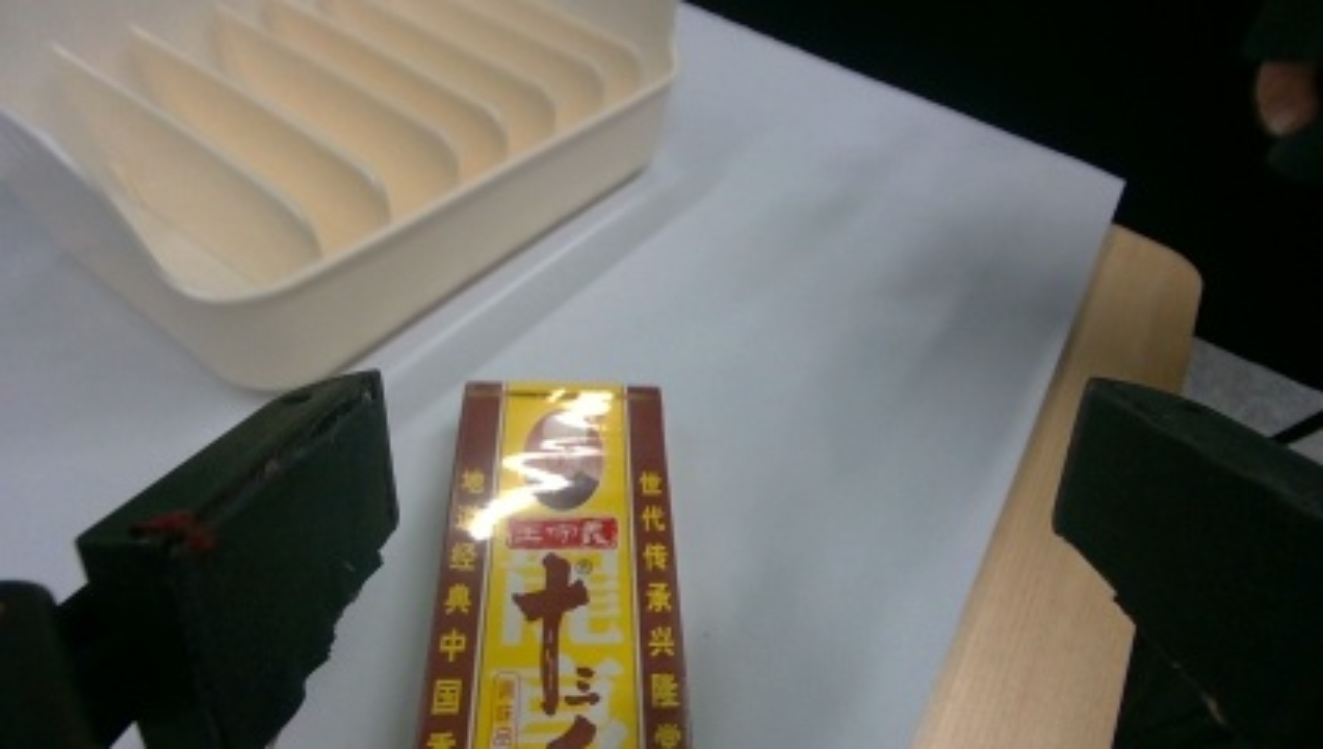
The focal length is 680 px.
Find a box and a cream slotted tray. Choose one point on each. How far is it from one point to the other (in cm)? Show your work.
Box: pixel (556, 638), depth ≈ 15.6 cm
Cream slotted tray: pixel (294, 157), depth ≈ 21.0 cm
Offset in the image plane ≈ 15.7 cm
Depth offset = 21.0 - 15.6 = 5.4 cm
Straight-line distance = sqrt(offset in the image plane^2 + depth offset^2) = sqrt(15.7^2 + 5.4^2) = 16.6 cm
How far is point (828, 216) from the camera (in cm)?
32.6
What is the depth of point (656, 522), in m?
0.179
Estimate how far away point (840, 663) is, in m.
0.186
